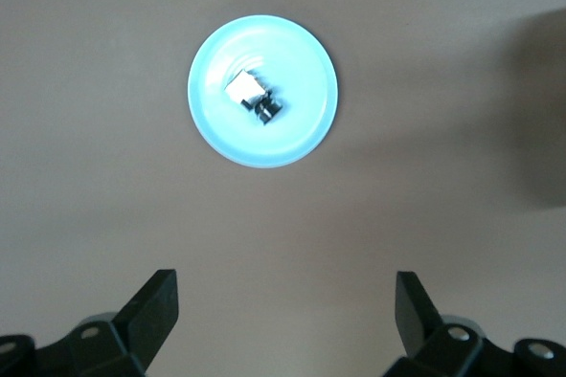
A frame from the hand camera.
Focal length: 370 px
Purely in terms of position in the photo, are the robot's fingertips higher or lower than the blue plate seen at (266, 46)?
Lower

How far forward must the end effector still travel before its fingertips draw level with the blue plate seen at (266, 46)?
0.304 m

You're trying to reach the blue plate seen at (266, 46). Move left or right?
Left

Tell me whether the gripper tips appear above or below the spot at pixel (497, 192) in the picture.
Below

